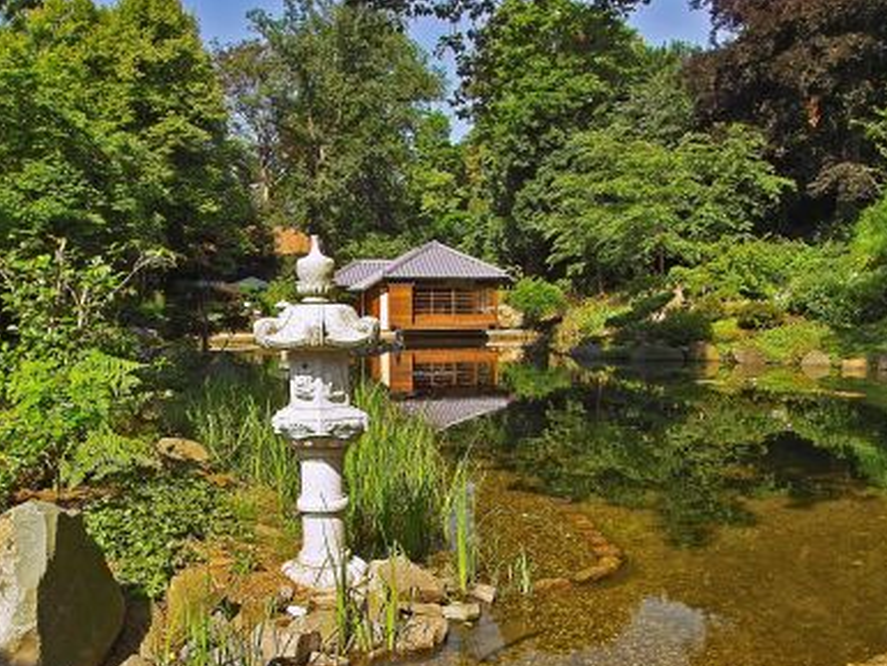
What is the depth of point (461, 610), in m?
4.859
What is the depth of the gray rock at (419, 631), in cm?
449.2
